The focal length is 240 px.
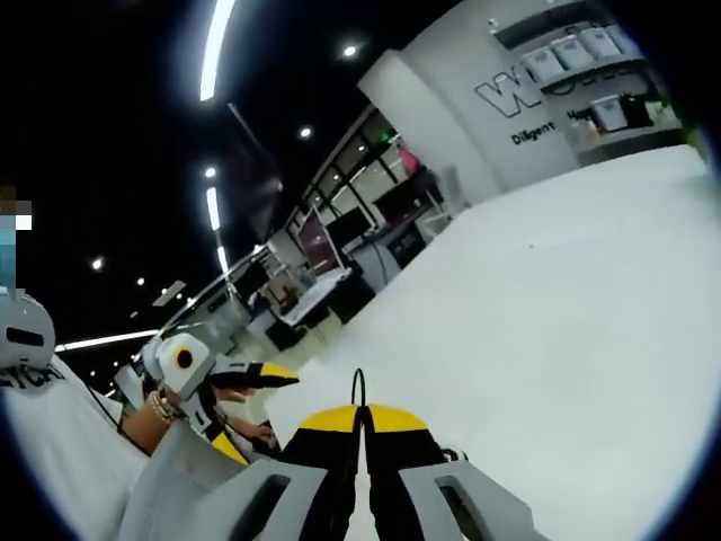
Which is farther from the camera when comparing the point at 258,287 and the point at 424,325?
the point at 258,287

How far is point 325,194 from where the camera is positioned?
453.4cm

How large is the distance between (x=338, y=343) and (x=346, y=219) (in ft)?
8.01

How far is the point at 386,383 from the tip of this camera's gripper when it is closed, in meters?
0.25

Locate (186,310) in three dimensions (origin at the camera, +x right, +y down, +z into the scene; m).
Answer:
(-4.131, 0.536, 4.442)

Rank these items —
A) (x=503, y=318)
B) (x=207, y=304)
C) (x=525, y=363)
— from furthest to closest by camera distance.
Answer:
(x=207, y=304)
(x=503, y=318)
(x=525, y=363)

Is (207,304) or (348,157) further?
(207,304)

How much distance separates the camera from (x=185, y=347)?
220 millimetres

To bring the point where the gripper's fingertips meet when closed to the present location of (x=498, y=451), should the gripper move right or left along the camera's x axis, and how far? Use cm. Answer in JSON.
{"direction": "right", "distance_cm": 11.9}

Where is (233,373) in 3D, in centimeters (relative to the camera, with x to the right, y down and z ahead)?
(-15.9, 10.6, 24.9)

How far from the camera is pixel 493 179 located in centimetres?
181.2

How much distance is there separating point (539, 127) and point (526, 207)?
177.2 centimetres

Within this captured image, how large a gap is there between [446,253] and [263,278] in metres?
3.40

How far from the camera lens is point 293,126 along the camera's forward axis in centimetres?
263.7

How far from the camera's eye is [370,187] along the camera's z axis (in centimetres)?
386.0

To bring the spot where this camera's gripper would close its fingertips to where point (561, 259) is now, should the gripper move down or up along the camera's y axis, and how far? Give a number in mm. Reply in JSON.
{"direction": "up", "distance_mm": 110}

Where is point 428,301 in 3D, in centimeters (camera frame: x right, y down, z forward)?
(14.2, 3.1, 50.9)

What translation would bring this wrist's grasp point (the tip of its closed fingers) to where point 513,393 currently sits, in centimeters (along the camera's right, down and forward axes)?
(15.3, 5.0, 7.2)

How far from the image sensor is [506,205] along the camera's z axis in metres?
0.73

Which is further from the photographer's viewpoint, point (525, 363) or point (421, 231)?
point (421, 231)

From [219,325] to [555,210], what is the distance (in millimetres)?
5727

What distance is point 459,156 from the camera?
187.4 centimetres

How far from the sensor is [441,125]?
1802 millimetres

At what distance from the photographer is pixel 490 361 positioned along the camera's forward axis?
0.26 m

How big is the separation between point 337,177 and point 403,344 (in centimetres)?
431.2

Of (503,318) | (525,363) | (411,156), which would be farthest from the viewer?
(411,156)

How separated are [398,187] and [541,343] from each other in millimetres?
3157
